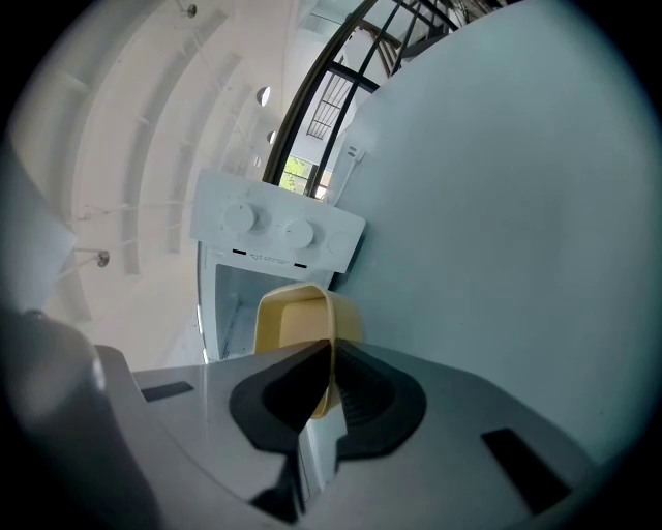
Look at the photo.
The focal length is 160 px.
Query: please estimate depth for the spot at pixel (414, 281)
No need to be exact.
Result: Roughly 16 centimeters.
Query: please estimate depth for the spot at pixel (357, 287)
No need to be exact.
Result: Roughly 25 centimeters.
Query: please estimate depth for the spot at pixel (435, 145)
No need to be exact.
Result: Roughly 15 centimeters.
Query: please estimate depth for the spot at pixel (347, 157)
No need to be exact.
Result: Roughly 44 centimeters.
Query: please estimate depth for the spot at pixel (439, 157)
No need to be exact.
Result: Roughly 15 centimeters.
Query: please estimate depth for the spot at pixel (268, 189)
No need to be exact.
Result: Roughly 18 centimeters.
